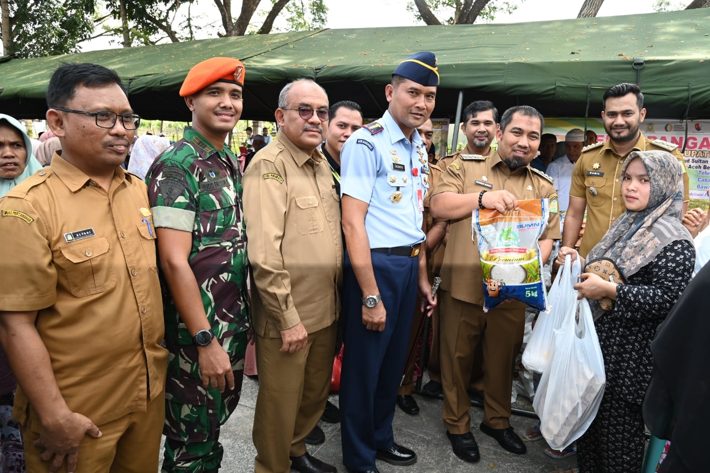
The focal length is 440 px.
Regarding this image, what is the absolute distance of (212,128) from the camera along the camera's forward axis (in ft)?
6.08

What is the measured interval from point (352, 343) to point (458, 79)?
3169 millimetres

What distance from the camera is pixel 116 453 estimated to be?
64.5 inches

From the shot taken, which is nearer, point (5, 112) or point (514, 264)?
point (514, 264)

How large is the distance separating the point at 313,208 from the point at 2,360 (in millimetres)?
1418

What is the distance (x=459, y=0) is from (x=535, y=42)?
12818mm

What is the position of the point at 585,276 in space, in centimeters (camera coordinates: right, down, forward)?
(110, 19, 209)

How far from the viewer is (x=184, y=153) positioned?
176cm

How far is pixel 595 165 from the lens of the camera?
10.1ft

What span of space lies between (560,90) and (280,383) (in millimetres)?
3630

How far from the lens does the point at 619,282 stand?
207 centimetres

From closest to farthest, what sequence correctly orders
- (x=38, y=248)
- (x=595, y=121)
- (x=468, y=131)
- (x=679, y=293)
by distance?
(x=38, y=248)
(x=679, y=293)
(x=468, y=131)
(x=595, y=121)

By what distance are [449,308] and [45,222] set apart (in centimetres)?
217

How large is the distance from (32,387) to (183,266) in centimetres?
57

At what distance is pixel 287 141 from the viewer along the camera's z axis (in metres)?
2.11

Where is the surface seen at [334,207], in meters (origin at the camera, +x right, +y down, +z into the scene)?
(-0.10, -0.14, 2.19)

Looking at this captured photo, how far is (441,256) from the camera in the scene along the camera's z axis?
3334mm

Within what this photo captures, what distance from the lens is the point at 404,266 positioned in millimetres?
2236

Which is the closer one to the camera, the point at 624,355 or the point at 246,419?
the point at 624,355

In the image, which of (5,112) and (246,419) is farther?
(5,112)

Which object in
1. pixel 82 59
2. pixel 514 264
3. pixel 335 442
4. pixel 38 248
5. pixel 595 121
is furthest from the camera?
pixel 82 59

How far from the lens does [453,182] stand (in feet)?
8.85

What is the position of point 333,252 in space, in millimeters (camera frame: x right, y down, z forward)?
(-104, 76, 2092)
